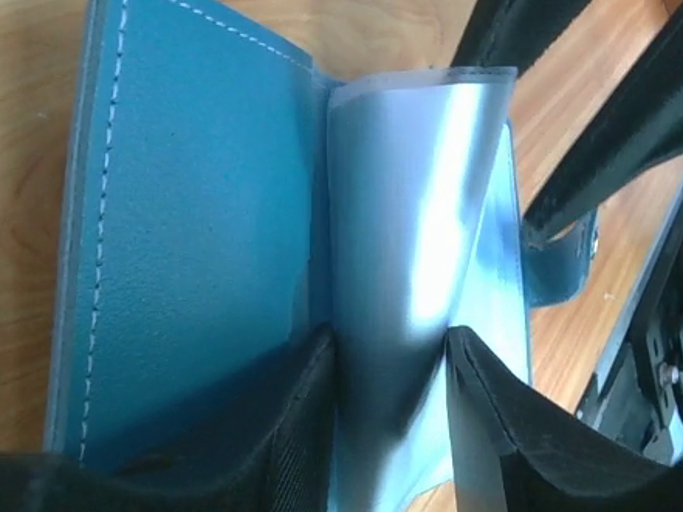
**Need the closer of the spot at column 39, row 212 and the spot at column 338, row 204 to the camera.**
The spot at column 39, row 212.

**What's the depth of the spot at column 380, row 153 in this frame? In mm, please.**
Roughly 129 millimeters.

**What is the depth value of the spot at column 491, row 457? In mm, please.**
Roughly 78 millimeters.

**Camera distance of the spot at column 85, row 212? In mm, please.**
Roughly 86 millimeters.

**The spot at column 671, row 302 is how far from the camera? In mm, please.**
Roughly 369 millimeters.

**Depth reading at the spot at column 350, row 449? In mm, please.**
Roughly 136 millimeters.

**Measure the spot at column 338, row 204 to the spot at column 39, row 212, straight line. In mm, please.**
Roughly 54 millimeters.

